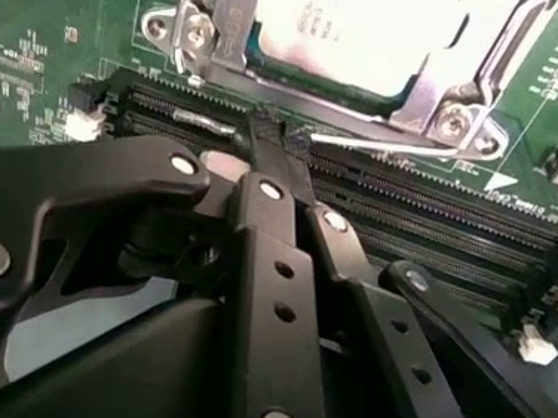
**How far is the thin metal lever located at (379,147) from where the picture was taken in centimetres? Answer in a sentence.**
The camera is 16.5 centimeters from the thin metal lever located at (379,147).

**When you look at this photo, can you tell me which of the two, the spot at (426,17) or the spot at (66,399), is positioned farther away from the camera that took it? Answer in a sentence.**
My answer is the spot at (426,17).

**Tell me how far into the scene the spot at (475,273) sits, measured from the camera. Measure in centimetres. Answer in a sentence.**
It's 18.6 centimeters away.

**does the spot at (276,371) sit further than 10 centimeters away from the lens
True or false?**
false

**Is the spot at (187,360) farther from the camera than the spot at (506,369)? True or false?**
false

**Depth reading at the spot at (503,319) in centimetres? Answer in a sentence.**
It's about 19.1 centimeters away.

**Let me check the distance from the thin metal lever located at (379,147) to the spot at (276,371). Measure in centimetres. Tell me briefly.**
Straight line: 10.3 centimeters.

